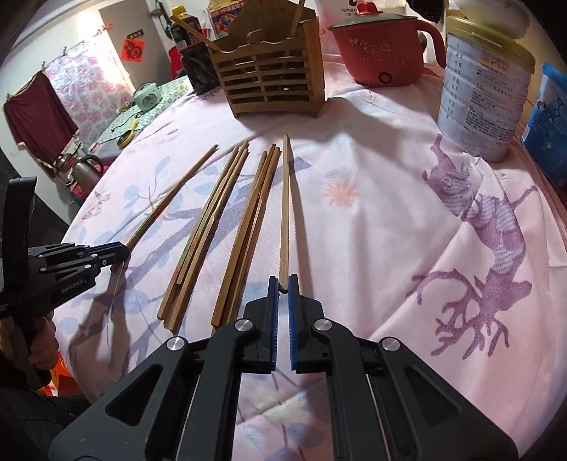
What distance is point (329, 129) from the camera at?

About 25.3 centimetres.

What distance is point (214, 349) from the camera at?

About 6.5 centimetres.

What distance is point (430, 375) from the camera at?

About 4.6 centimetres.

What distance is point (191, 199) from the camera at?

About 23.1 centimetres.

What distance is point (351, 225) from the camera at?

About 17.4 centimetres.

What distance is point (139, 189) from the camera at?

About 27.1 centimetres.

